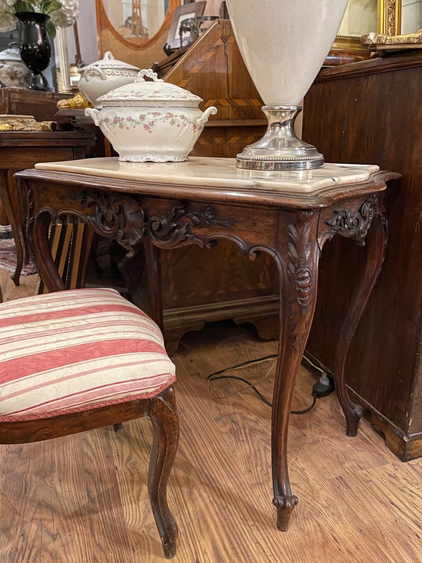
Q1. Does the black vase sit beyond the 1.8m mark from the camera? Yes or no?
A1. Yes.

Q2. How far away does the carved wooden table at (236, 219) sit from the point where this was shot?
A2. About 1.47m.

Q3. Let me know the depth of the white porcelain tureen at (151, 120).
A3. About 1.70m.

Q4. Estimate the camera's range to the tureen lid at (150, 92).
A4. About 1.70m.

